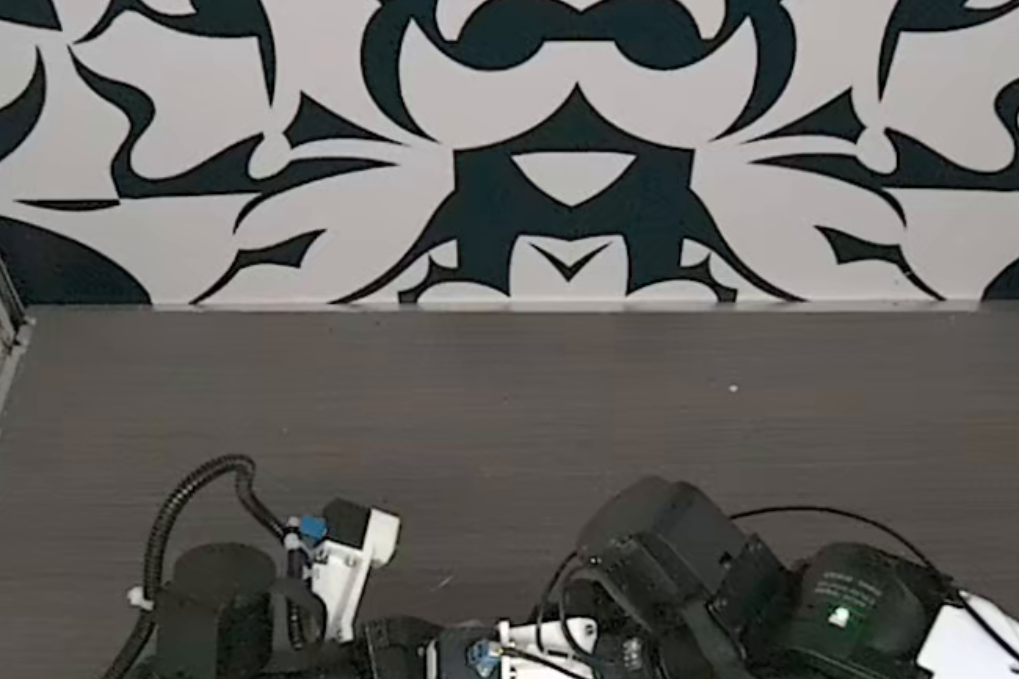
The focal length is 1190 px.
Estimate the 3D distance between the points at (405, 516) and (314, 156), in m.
0.493
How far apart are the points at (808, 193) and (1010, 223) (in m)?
0.221
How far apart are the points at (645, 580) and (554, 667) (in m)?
0.072
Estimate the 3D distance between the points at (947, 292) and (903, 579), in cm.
82.2
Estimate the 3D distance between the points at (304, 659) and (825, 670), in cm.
33.5
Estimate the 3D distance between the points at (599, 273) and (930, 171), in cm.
33.8
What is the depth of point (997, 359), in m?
1.245
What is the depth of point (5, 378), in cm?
122.1
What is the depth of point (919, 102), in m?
1.092
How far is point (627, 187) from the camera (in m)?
1.159
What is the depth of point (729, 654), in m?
0.549
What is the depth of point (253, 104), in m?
1.086
